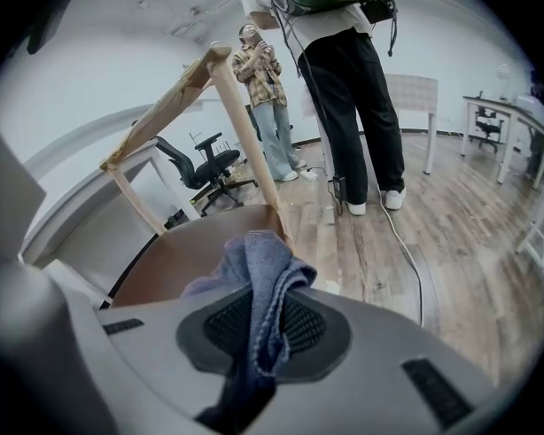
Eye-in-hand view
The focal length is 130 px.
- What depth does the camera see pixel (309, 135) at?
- roughly 251.7 centimetres
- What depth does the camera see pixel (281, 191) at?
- roughly 118.9 centimetres
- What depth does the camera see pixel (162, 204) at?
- roughly 137.0 centimetres
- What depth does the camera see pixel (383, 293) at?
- roughly 36.2 centimetres
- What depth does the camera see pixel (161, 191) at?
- roughly 135.5 centimetres
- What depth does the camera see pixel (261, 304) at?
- roughly 8.2 centimetres
